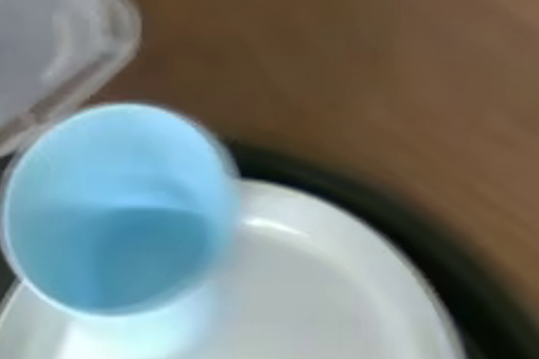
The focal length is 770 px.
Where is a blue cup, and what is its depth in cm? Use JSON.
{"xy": [121, 190], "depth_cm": 29.1}
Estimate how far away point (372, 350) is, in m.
0.313
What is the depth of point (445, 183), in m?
0.345
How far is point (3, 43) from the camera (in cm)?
31.9
